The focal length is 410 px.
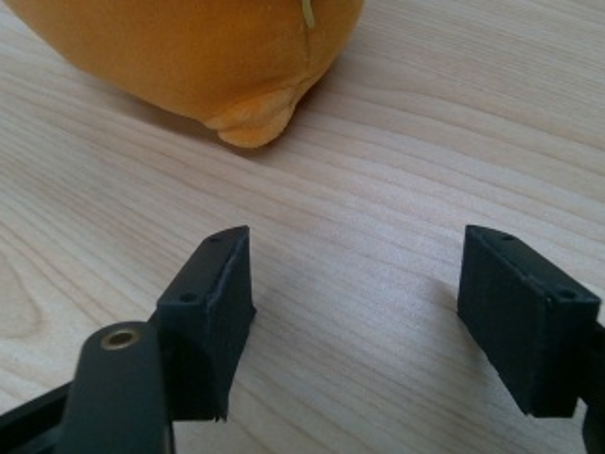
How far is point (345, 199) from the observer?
126 millimetres

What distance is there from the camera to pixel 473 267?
0.084 metres

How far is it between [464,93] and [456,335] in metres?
0.091

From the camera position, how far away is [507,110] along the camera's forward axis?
0.143 m

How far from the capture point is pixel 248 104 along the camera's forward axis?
116 millimetres

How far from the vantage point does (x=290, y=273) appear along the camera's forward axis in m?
0.114

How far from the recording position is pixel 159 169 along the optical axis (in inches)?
5.33

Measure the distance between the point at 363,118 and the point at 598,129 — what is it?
0.081 metres

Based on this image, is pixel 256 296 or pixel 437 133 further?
pixel 437 133

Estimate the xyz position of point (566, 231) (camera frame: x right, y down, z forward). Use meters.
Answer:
(0.078, 0.001, 0.117)

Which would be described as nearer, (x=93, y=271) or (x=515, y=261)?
(x=515, y=261)

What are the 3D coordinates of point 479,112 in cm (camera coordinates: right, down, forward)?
(6.3, -4.1, 14.3)

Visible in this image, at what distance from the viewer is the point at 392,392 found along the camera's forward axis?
0.317ft

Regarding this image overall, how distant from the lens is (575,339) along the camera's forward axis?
6.2 centimetres

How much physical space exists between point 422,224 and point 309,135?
4.9cm

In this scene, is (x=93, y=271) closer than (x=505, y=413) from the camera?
No

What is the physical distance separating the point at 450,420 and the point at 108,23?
0.123 m

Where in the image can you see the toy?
(205, 57)
